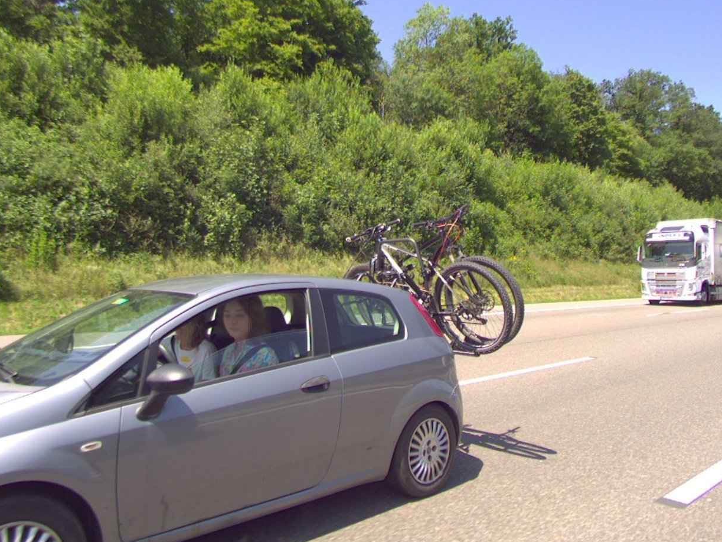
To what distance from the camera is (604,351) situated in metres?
11.1

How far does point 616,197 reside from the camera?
181 feet

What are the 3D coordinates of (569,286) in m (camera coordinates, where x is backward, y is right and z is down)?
(-36.61, 12.78, 0.91)

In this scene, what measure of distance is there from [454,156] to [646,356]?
28.1 metres

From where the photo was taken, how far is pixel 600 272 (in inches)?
1632

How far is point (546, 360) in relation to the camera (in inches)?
387

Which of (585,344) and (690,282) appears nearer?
(585,344)

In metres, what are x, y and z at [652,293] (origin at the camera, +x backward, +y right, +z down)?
(-28.66, 13.93, 1.02)

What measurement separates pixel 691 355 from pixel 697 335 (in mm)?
3864

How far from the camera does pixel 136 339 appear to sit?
11.7 feet

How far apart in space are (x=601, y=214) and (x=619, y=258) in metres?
3.65

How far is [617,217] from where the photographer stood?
5016 cm

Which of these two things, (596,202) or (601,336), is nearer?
(601,336)

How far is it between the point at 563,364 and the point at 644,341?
4.16 metres

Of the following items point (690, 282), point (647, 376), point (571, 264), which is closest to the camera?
point (647, 376)

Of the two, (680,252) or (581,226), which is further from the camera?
(581,226)

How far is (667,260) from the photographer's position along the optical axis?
91.9 feet

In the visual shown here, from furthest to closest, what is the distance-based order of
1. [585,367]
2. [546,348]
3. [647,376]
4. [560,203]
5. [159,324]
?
[560,203] → [546,348] → [585,367] → [647,376] → [159,324]

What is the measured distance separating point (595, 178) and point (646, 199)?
11.9 metres

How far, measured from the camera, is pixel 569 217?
45.4 metres

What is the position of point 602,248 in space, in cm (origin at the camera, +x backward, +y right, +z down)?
(-4594, 1853, -167)

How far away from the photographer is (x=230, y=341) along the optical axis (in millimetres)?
4371

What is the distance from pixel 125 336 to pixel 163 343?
32cm
